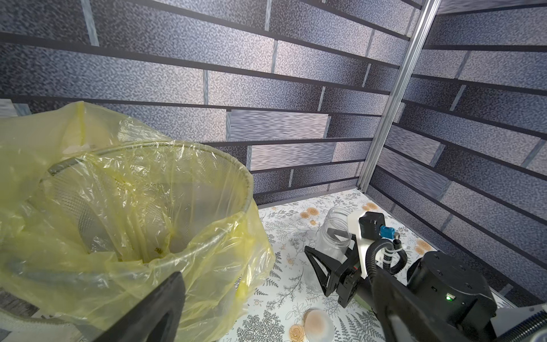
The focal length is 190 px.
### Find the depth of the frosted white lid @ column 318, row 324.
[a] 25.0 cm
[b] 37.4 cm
b

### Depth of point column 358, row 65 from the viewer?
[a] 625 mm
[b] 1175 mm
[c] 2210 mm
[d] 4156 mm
a

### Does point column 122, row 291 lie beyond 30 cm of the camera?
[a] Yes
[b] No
b

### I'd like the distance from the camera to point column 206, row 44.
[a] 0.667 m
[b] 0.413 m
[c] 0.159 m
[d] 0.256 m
b

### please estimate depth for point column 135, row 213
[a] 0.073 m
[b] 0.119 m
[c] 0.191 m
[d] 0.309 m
d

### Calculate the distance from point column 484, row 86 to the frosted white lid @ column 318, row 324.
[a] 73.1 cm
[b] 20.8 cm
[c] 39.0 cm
a

